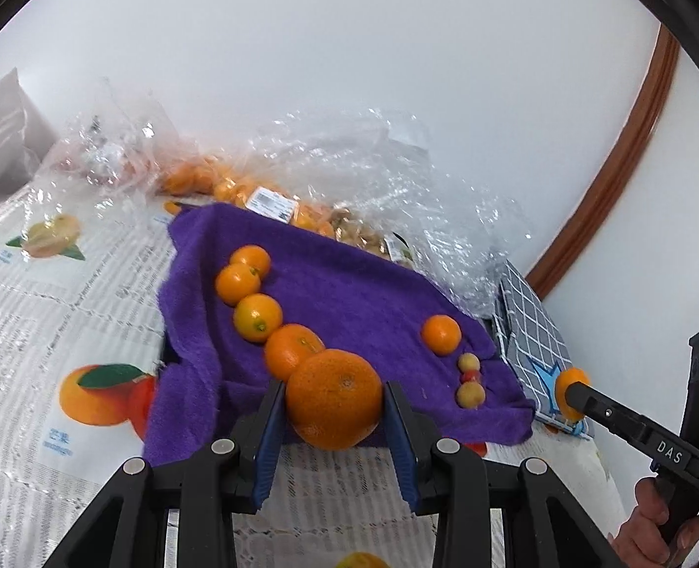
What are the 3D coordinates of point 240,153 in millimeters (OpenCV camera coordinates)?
(-142, -177, 361)

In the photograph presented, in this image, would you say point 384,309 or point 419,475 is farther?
point 384,309

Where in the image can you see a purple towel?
(349, 295)

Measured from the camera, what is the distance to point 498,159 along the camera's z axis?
489 millimetres

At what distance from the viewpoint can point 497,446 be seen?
24.0cm

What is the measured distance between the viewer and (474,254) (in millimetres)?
408

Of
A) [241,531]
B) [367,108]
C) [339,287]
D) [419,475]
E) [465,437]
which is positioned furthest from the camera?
[367,108]

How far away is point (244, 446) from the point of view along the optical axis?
0.071 metres

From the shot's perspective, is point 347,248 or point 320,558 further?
point 347,248

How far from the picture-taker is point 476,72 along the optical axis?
1.250 ft

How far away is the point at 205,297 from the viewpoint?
197mm

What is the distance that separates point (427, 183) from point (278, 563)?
1.436 ft

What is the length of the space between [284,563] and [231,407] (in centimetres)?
8.4

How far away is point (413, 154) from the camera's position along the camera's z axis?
1.464ft

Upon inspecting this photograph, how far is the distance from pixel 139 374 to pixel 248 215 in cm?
18.9

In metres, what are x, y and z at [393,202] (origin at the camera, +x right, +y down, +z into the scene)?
(0.062, -0.116, 0.418)

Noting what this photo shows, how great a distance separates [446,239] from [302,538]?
39.3 centimetres

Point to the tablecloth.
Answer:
[33, 344]

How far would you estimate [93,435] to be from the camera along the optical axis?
9.4 centimetres
